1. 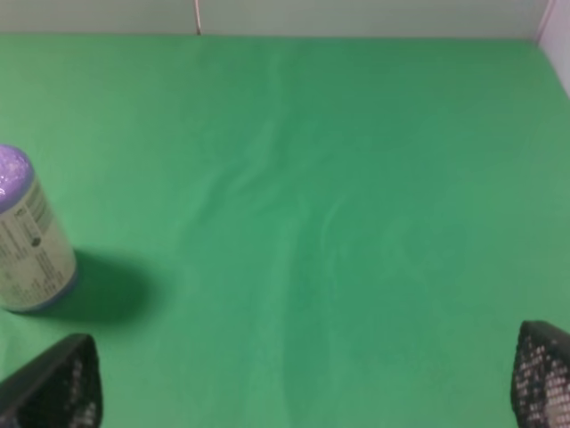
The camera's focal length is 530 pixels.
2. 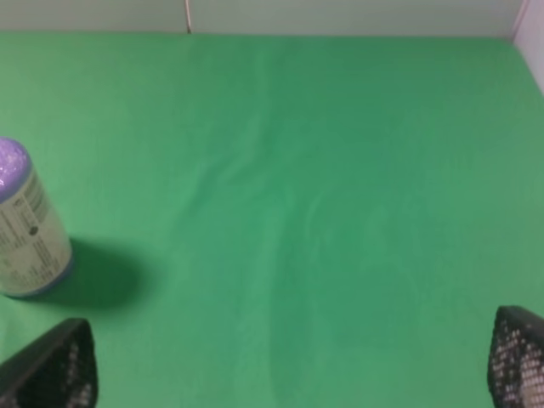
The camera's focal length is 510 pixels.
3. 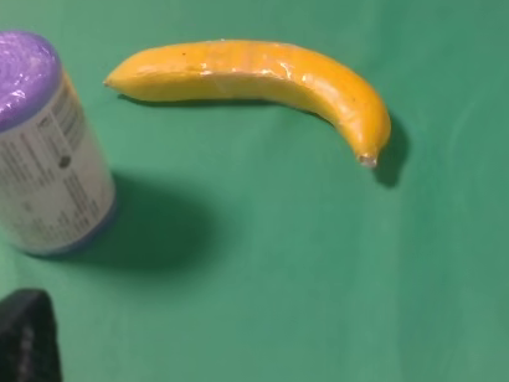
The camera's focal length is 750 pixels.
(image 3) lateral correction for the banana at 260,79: left
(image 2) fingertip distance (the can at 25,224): 281 mm
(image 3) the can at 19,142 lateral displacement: 136 mm left
